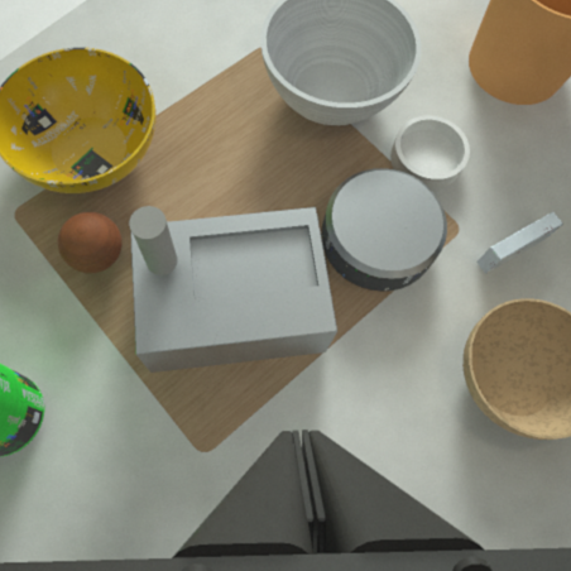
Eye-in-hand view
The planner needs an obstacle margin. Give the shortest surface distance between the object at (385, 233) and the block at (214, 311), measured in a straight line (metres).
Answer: About 0.010 meters
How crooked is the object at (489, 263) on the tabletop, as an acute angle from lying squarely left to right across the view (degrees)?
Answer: About 31°
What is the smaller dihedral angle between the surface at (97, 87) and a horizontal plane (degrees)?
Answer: About 51°
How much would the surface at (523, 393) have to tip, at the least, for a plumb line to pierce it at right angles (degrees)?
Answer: About 0°
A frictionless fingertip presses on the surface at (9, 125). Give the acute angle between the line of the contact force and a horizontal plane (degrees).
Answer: About 24°
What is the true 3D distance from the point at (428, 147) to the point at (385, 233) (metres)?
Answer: About 0.106 meters
